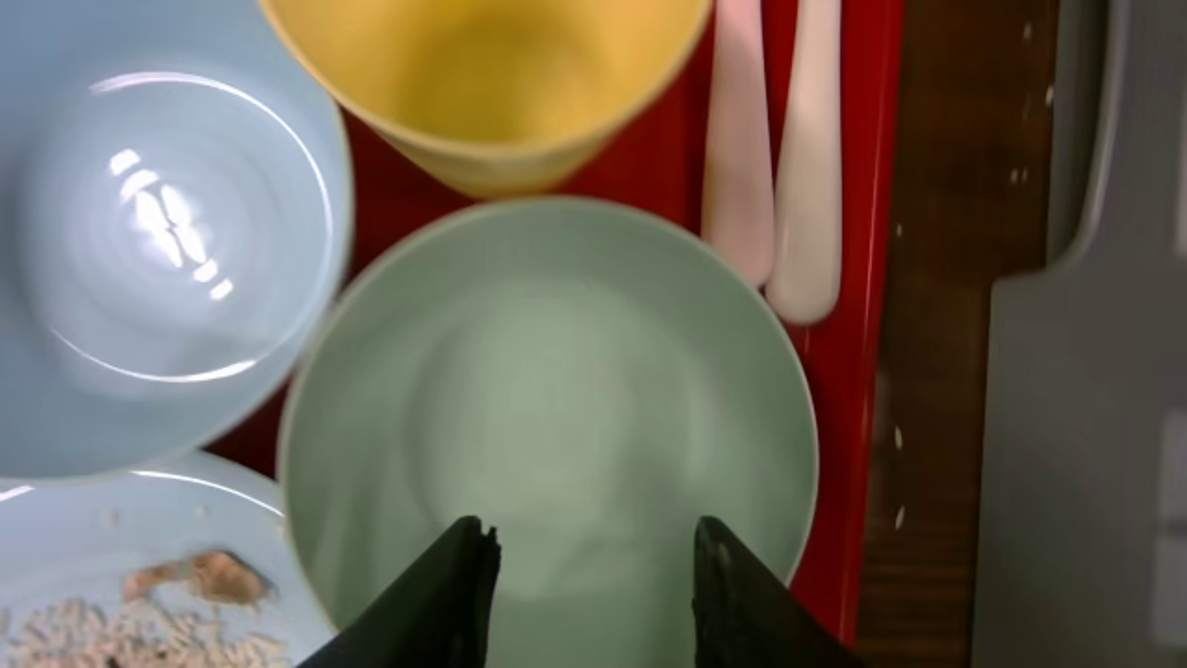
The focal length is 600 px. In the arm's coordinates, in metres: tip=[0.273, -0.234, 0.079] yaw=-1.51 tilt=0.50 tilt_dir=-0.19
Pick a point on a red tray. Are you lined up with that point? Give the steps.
Red tray: pixel (644, 175)
Where the gripper would land: (552, 456)
Error right in the picture ~ 0.027 m
Error up in the picture ~ 0.086 m
Picture right, in the arm's axes = (cos(yaw), sin(yaw)) = (cos(-1.51), sin(-1.51)) = (0.061, -0.998)
Picture up, in the arm's axes = (-sin(yaw), cos(yaw)) = (0.998, 0.061)
Move = error right * picture right + error up * picture up = 0.027 * (0.061, -0.998) + 0.086 * (0.998, 0.061) = (0.087, -0.022) m
New position = tip + move = (0.273, -0.234) + (0.087, -0.022) = (0.360, -0.256) m
Distance to move = sqrt(0.087**2 + (-0.022)**2) = 0.090 m
Lined up (within 0.02 m)? 0.090 >= 0.02, so no
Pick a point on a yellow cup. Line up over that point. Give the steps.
Yellow cup: pixel (496, 84)
Where the gripper would land: (552, 456)
Error right in the picture ~ -0.017 m
Error up in the picture ~ 0.109 m
Picture right, in the arm's axes = (cos(yaw), sin(yaw)) = (cos(-1.51), sin(-1.51)) = (0.061, -0.998)
Picture up, in the arm's axes = (-sin(yaw), cos(yaw)) = (0.998, 0.061)
Move = error right * picture right + error up * picture up = -0.017 * (0.061, -0.998) + 0.109 * (0.998, 0.061) = (0.108, 0.024) m
New position = tip + move = (0.273, -0.234) + (0.108, 0.024) = (0.381, -0.210) m
Distance to move = sqrt(0.108**2 + 0.024**2) = 0.111 m
Lined up already (within 0.02 m)? 0.111 >= 0.02, so no
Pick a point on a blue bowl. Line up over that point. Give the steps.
Blue bowl: pixel (178, 203)
Where the gripper would land: (552, 456)
Error right in the picture ~ -0.104 m
Error up in the picture ~ 0.071 m
Picture right, in the arm's axes = (cos(yaw), sin(yaw)) = (cos(-1.51), sin(-1.51)) = (0.061, -0.998)
Picture up, in the arm's axes = (-sin(yaw), cos(yaw)) = (0.998, 0.061)
Move = error right * picture right + error up * picture up = -0.104 * (0.061, -0.998) + 0.071 * (0.998, 0.061) = (0.065, 0.108) m
New position = tip + move = (0.273, -0.234) + (0.065, 0.108) = (0.338, -0.126) m
Distance to move = sqrt(0.065**2 + 0.108**2) = 0.126 m
Lined up already (within 0.02 m)? 0.126 >= 0.02, so no
